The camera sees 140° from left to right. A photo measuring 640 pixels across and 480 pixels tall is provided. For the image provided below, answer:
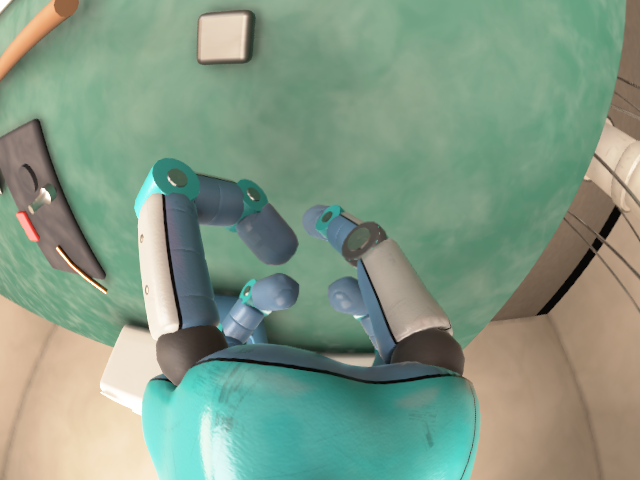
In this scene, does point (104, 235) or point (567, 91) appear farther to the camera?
point (104, 235)

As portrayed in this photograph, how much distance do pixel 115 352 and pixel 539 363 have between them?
95.72 inches

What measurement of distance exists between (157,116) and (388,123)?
161 millimetres

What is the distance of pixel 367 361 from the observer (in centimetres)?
32.9

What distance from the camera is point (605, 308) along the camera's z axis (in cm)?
106.4

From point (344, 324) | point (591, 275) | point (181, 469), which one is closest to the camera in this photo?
point (181, 469)

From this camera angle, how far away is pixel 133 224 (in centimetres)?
21.1

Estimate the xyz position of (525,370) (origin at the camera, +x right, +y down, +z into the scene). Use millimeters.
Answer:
(1527, 970, 1344)

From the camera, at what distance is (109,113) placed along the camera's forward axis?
140 millimetres

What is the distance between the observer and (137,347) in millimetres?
303

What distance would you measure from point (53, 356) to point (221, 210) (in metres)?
2.44

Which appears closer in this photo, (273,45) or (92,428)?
(273,45)

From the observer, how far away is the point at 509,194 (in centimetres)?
18.1

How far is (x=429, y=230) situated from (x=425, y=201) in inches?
1.21

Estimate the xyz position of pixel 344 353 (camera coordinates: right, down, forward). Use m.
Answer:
(0.034, 0.160, 0.343)

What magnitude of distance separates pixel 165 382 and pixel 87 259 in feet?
1.03

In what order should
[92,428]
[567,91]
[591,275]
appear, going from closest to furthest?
1. [567,91]
2. [92,428]
3. [591,275]

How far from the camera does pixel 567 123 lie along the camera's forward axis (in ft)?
0.43

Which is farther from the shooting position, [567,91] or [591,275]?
[591,275]

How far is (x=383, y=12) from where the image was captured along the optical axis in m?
0.11

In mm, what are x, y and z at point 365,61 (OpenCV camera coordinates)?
(27, -106, 128)

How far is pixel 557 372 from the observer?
1274 millimetres

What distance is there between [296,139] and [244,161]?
0.04 meters
